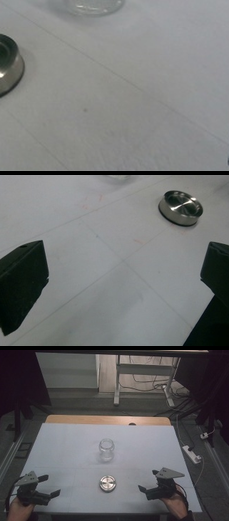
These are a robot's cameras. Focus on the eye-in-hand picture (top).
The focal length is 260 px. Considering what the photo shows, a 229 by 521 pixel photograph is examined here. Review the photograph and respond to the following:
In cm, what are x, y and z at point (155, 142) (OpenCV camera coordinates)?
(3.0, 4.2, 19.2)

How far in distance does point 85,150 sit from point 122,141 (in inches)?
1.14

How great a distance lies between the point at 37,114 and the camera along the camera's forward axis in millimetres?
201

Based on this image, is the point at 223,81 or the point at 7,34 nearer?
the point at 223,81

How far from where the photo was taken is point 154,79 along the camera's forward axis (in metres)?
0.234

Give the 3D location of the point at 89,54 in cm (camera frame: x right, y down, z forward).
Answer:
(-2.5, -3.0, 25.1)

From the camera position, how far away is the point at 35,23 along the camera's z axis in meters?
0.281

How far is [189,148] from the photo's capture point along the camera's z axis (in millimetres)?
191

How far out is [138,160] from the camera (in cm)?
18.2

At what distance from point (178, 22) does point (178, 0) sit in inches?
1.71

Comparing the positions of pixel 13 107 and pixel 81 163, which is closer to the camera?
pixel 81 163

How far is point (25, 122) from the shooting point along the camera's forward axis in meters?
0.196

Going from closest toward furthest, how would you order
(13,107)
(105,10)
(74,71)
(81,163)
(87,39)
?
(81,163) → (13,107) → (74,71) → (87,39) → (105,10)

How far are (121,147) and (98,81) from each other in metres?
0.067

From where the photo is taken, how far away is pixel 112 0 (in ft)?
0.991

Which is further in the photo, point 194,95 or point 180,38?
point 180,38

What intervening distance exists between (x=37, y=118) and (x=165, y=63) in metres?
0.127

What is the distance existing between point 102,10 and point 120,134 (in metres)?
0.164

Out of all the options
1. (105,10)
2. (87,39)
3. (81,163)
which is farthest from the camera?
(105,10)

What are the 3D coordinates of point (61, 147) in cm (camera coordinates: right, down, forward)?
(-3.9, 4.6, 18.4)

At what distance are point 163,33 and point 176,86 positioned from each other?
7.2 centimetres

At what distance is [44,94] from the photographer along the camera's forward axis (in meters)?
0.216

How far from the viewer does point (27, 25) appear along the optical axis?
0.278 m
